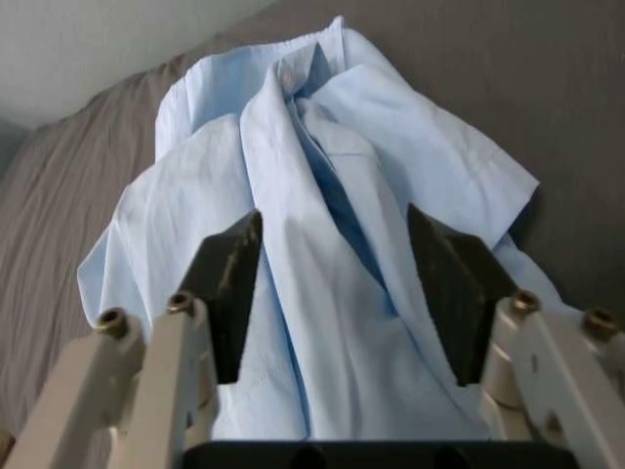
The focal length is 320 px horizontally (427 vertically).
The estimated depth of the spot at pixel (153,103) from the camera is 0.571 m.
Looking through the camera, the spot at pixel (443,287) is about 0.111 m away.
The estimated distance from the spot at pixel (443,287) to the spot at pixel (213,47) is 0.540 m.
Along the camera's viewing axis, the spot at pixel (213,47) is 0.538 m out.
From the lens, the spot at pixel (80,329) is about 0.467 m away.
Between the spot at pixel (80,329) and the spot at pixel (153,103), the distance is 0.308 m.
